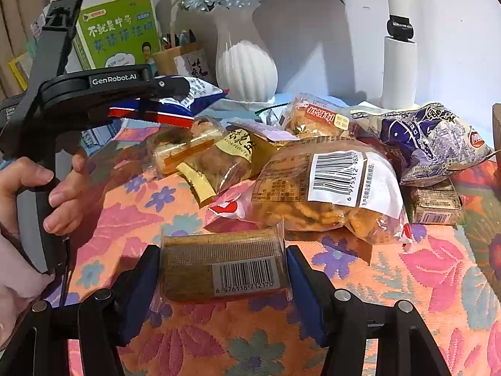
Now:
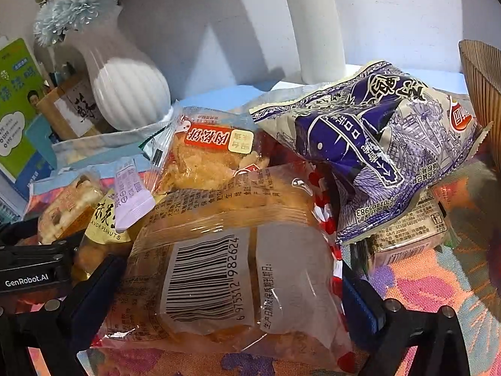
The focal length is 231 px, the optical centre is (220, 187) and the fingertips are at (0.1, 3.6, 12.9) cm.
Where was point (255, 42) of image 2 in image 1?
[351, 67]
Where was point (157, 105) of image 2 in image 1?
[267, 90]
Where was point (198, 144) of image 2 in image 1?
[314, 117]
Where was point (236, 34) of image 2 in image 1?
[338, 56]
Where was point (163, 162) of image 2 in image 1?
[286, 123]
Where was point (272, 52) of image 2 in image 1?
[361, 78]
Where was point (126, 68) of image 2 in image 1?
[254, 52]
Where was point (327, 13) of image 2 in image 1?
[410, 60]
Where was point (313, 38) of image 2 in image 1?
[396, 76]
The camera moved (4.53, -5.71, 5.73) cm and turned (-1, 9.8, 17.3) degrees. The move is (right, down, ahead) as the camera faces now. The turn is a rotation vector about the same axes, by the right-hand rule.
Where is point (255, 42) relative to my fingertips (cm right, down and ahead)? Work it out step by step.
Match in image 1: (351, 67)
Lens distortion: too large to triangulate
Estimated depth: about 24.4 cm
Right of the camera: about 4.4 cm
Down from the camera: about -17.9 cm
From the fingertips = (right, down, depth) - fingertips = (4.4, -17.9, 24.4) - (0.1, 3.6, 12.9) = (4.3, -21.5, 11.5) cm
Between the fingers? no
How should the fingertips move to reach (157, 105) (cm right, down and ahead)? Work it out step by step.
Match in image 1: (267, 90)
Lens distortion: too large to triangulate
Estimated depth: about 25.5 cm
Right of the camera: about -7.5 cm
Down from the camera: about -9.6 cm
From the fingertips = (right, down, depth) - fingertips = (-7.5, -9.6, 25.5) - (0.1, 3.6, 12.9) = (-7.6, -13.2, 12.6) cm
Between the fingers? no
